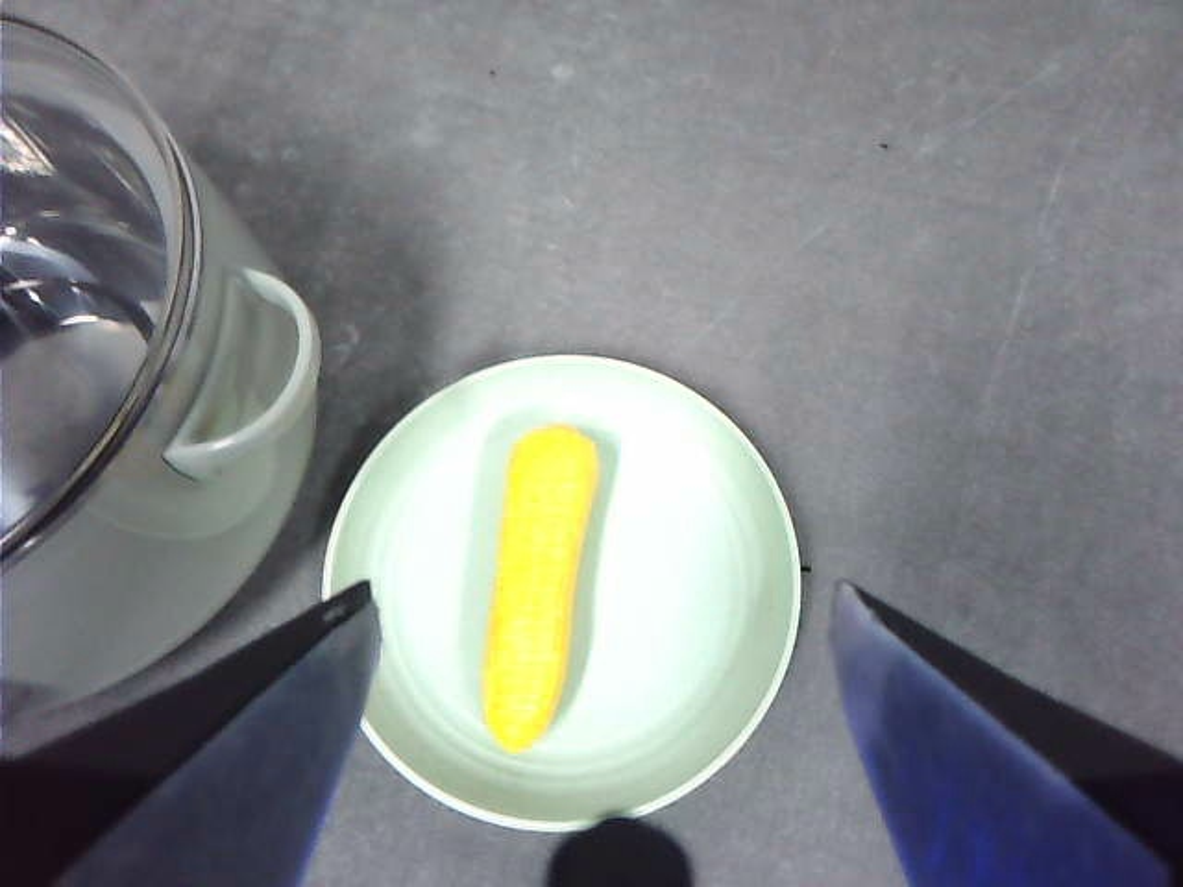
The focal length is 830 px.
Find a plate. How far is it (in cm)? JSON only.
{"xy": [719, 555], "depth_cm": 37.8}
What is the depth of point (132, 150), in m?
0.319
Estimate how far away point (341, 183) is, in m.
0.465
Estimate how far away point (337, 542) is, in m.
0.359
